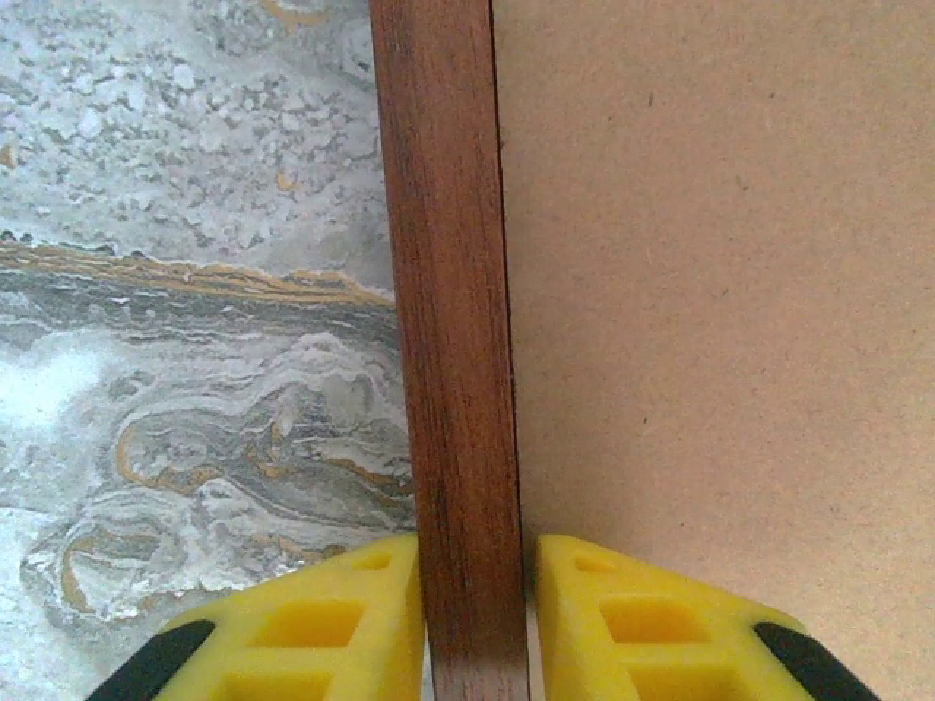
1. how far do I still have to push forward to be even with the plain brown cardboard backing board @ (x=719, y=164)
Estimated 0.9 in.
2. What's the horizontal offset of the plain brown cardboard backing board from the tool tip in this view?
I'd say 1.4 in right.
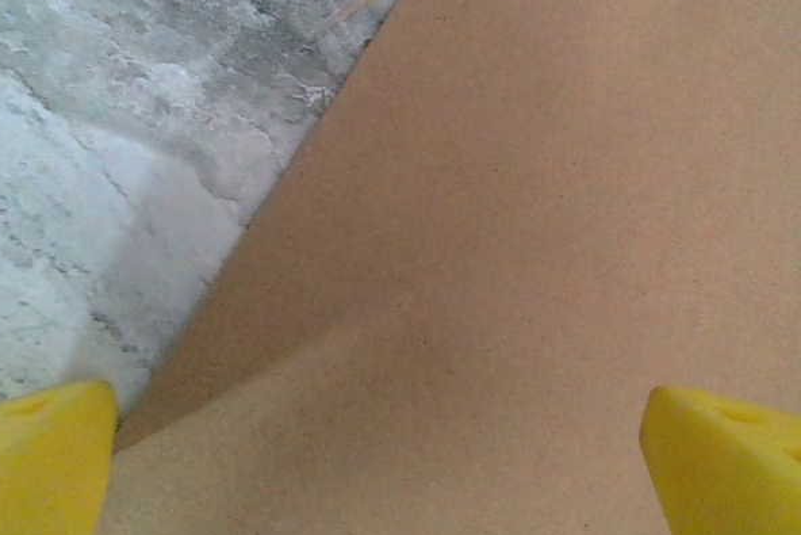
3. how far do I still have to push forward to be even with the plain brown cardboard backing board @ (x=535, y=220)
Estimated 1.9 in.
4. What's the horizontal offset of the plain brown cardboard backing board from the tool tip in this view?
I'd say 1.5 in right.
